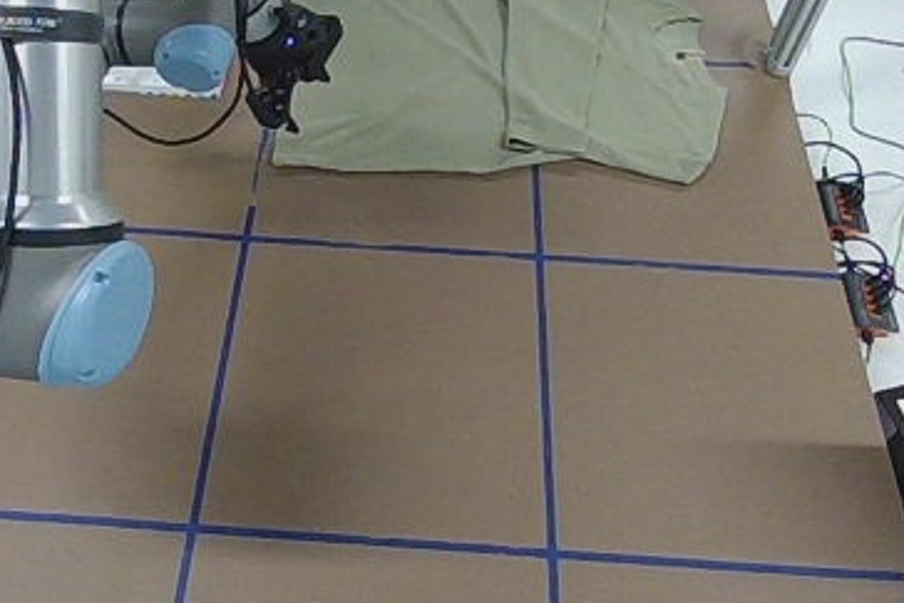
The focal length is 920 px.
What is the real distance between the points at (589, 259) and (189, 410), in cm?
55.8
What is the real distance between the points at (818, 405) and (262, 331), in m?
0.687
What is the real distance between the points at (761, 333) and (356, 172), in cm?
58.3
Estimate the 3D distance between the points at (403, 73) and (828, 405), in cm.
76.8
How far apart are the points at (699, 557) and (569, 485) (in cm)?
15.5
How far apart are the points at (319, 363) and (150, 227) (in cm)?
31.8
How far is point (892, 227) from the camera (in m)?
1.390
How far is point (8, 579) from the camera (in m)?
0.986
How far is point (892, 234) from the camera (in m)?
1.385
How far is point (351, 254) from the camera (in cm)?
123.6
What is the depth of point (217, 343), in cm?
115.6
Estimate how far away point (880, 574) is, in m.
0.986
